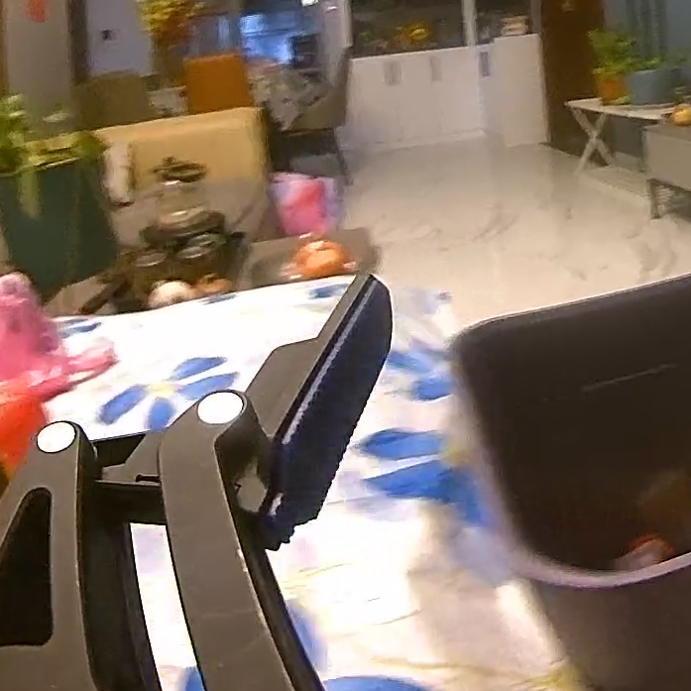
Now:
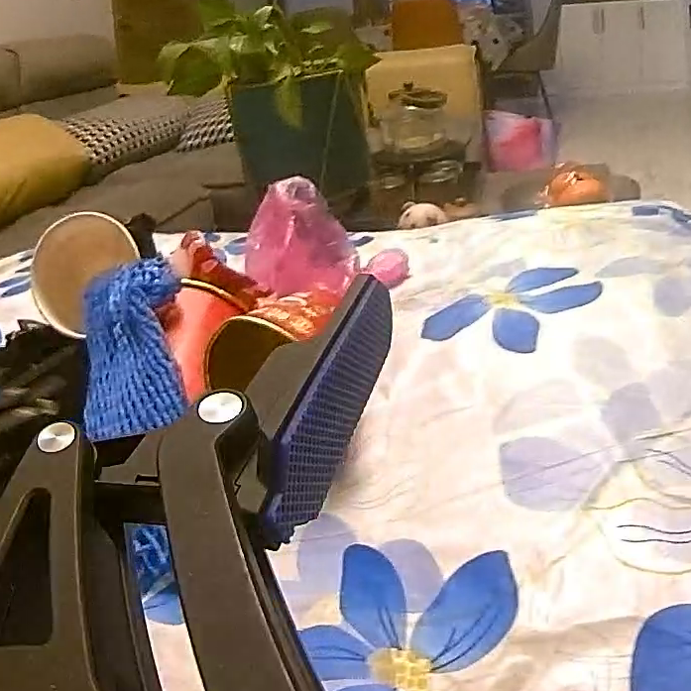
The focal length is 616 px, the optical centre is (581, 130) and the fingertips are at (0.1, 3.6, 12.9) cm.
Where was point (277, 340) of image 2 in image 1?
out of view
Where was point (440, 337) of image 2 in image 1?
[108, 421]
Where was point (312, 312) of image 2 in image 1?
out of view
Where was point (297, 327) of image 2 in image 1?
out of view
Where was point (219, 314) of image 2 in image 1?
out of view
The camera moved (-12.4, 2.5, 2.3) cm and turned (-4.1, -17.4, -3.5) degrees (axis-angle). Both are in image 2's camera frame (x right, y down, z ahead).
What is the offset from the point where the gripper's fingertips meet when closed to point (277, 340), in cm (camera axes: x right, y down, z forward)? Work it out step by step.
Match in image 1: out of view, so can't triangulate
Depth by eye ≈ 22.0 cm
Right of the camera ≈ -12.5 cm
Down from the camera ≈ 8.6 cm
From the fingertips = (right, down, depth) − fingertips = (-12.5, 8.6, 22.0) − (0.1, 3.6, 12.9) = (-12.6, 5.0, 9.1) cm
Would closing now pinch that exact spot? no
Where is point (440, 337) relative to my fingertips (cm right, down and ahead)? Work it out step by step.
Match in image 1: (108, 421)
Lens distortion: too large to triangulate
Depth by eye ≈ 31.5 cm
Right of the camera ≈ -7.7 cm
Down from the camera ≈ 11.2 cm
From the fingertips = (right, down, depth) − fingertips = (-7.7, 11.2, 31.5) − (0.1, 3.6, 12.9) = (-7.8, 7.6, 18.6) cm
Would closing now pinch that exact spot? no
